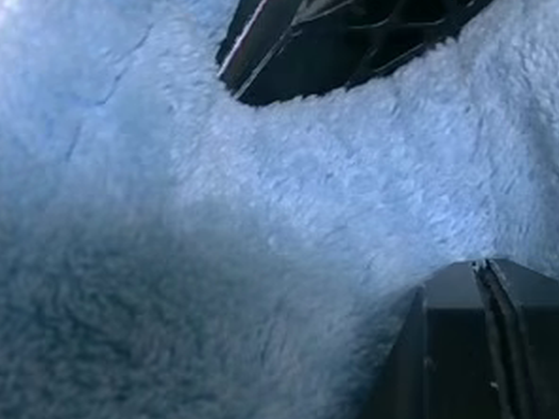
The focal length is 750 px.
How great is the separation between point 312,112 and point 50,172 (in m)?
0.040

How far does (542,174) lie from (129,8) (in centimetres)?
6.2

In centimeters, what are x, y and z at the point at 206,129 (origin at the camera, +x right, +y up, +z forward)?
(-1.0, 1.1, 10.6)

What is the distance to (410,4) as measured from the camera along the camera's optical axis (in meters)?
0.117

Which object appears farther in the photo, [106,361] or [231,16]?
[231,16]

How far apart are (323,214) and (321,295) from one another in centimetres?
1.4

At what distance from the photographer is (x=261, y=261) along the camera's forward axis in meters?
0.093

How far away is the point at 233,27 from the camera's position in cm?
11.4

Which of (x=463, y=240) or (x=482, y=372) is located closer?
(x=482, y=372)

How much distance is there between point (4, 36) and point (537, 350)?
69 mm

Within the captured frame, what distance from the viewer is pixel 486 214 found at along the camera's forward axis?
102mm

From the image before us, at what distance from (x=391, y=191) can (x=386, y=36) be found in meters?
0.028

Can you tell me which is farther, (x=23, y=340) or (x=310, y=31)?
(x=310, y=31)

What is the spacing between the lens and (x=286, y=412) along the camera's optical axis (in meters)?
0.080

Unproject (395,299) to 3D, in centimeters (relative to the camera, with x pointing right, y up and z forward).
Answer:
(1.5, -1.2, 9.4)

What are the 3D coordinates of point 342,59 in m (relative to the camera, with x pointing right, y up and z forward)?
(0.010, 0.023, 0.116)

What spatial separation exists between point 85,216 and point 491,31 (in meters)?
0.070

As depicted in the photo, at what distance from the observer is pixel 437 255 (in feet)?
0.327

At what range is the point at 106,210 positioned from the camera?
3.55 inches

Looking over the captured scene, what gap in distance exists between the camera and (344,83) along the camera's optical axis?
11.7cm

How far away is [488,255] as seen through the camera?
9.8 centimetres
